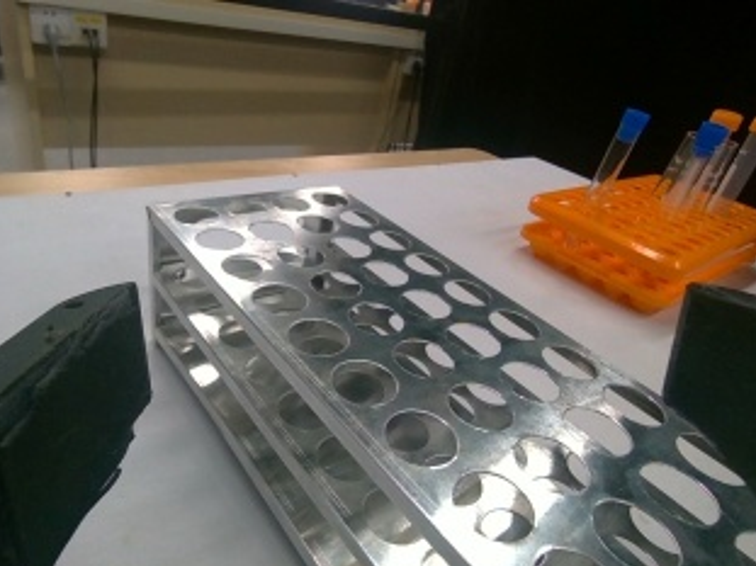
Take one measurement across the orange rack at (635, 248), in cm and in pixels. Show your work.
Physical span ≈ 17.5 cm
Edges: (530, 203), (732, 271)
Span in pixels = √((732 − 530)² + (271 − 203)²) = 213 px
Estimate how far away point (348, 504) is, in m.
0.146
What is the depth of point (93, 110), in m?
1.402
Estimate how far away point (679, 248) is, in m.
0.373
